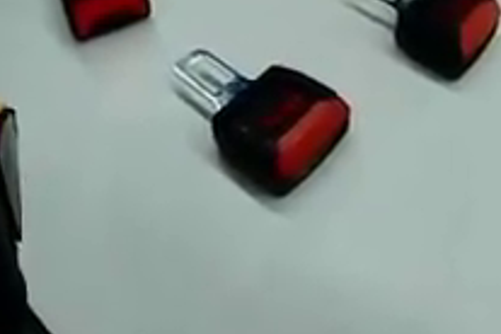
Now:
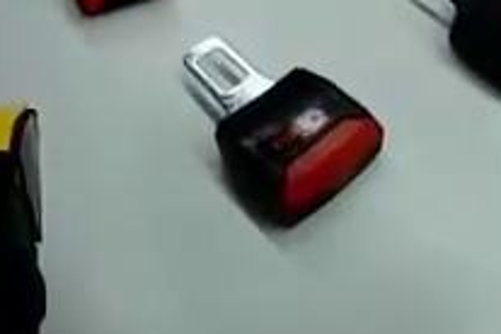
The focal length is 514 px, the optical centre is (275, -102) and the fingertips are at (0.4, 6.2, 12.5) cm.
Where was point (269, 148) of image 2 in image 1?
[262, 129]
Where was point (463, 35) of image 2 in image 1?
[406, 34]
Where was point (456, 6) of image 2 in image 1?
[397, 11]
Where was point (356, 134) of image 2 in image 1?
[330, 113]
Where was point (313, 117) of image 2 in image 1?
[294, 102]
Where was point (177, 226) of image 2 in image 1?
[179, 207]
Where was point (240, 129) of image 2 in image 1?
[233, 118]
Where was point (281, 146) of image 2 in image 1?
[272, 126]
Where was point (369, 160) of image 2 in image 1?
[341, 135]
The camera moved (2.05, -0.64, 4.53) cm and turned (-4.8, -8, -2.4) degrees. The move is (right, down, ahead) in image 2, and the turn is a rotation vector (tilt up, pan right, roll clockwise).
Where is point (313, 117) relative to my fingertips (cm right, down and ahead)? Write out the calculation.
Match in image 1: (294, 102)
Lens distortion: large, but it mostly cancels out here
Corrected for the turn = (294, 102) rotated by (4.8, 8, 2.4) degrees = (357, 58)
Parallax in y = 58 − 117 = -59 px
Pixels from centre = 58 − (-102) = 160 px
Depth = (focal length × move down − pixels from centre × move ahead) / parallax = (514 × (-0.64) − 160 × 4.53) / (-59) = (-328.96 − 724.8) / (-59) = -1053.76 / (-59) = 17.9 cm
Right of the camera ≈ 1.4 cm
Down from the camera ≈ 8.1 cm
Offset = (right, down, depth) − fingertips = (1.4, 8.1, 17.9) − (0.4, 6.2, 12.5) = (1.0, 1.9, 5.4) cm
Between the fingers? no
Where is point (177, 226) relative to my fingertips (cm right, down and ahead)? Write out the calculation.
Match in image 1: (179, 207)
Lens distortion: too large to triangulate
Estimated depth ≈ 16.1 cm
Right of the camera ≈ -3.7 cm
Down from the camera ≈ 12.2 cm
Offset = (right, down, depth) − fingertips = (-3.7, 12.2, 16.1) − (0.4, 6.2, 12.5) = (-4.1, 6.0, 3.6) cm
Between the fingers? no
